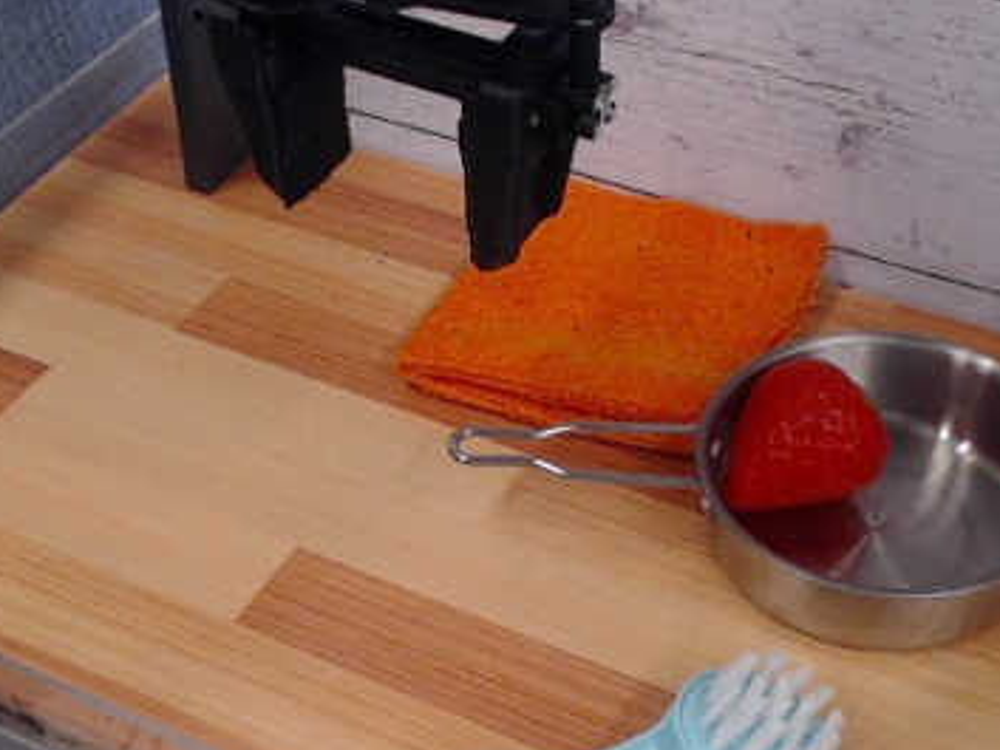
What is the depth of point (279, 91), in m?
0.380
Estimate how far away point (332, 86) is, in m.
0.399
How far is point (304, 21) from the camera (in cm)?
36.8
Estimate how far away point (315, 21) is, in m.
0.367
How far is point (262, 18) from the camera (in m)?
0.368
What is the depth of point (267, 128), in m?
0.384
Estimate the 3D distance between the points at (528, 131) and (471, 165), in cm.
1.7
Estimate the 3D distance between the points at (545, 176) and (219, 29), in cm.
7.7
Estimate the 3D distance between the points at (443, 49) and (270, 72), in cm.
4.2
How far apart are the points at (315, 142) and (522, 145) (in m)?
0.071
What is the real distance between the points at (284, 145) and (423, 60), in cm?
4.7
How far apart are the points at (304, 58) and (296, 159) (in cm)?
2.4
